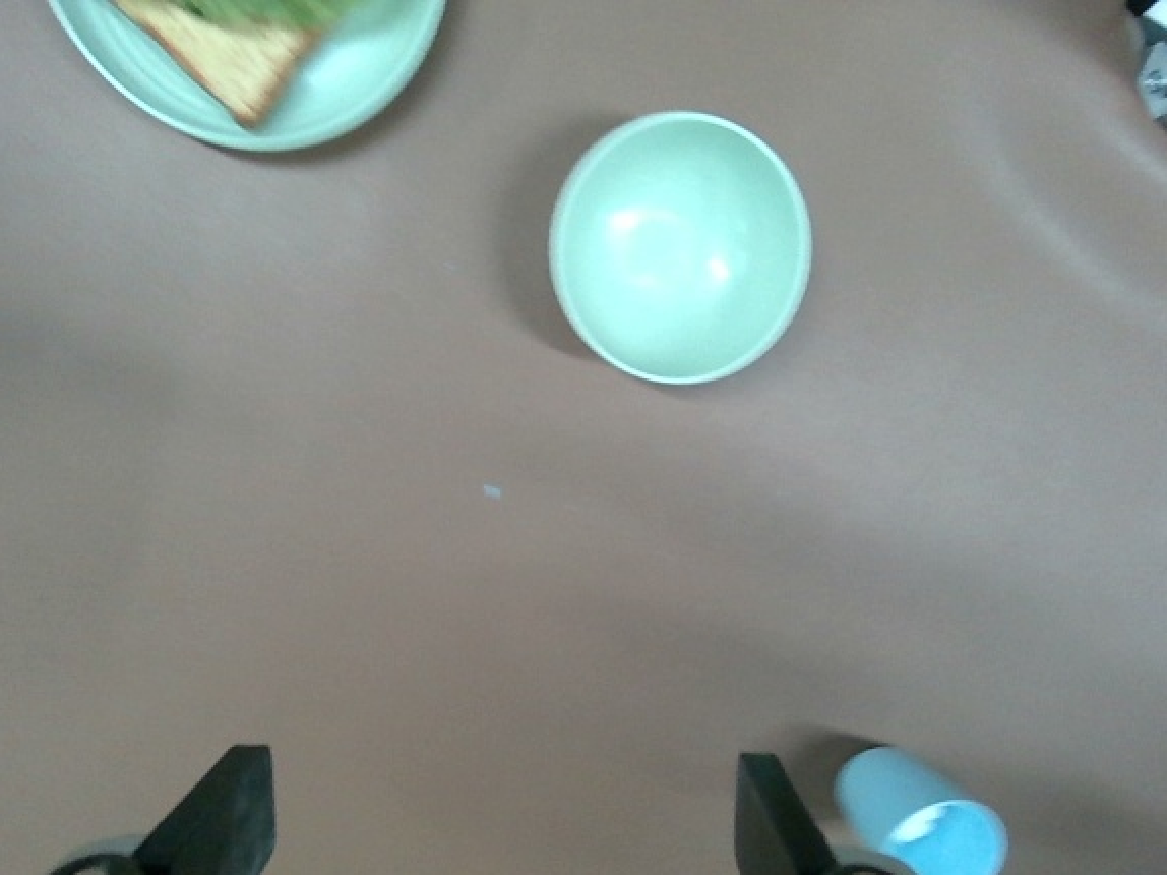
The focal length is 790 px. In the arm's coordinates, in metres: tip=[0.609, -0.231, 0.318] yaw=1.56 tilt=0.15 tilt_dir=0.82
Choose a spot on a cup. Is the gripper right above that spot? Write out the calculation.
Cup: at (903, 808)
Spot straight below the gripper: (478, 499)
Gap right in the image ≈ 0.249 m
Gap up in the image ≈ -0.188 m
Image right, in the arm's axes = (cos(yaw), sin(yaw)) = (cos(1.56), sin(1.56)) = (0.011, 1.000)
Image up, in the arm's axes = (-sin(yaw), cos(yaw)) = (-1.000, 0.011)
Move = gap right × image right + gap up × image up = 0.249 × (0.011, 1.000) + (-0.188) × (-1.000, 0.011) = (0.191, 0.247) m
New position = tip + move = (0.609, -0.231) + (0.191, 0.247) = (0.800, 0.016) m
Length of the move = √(0.191² + 0.247²) = 0.312 m
Lined up (within 0.02 m)? 0.312 ≥ 0.02, so no
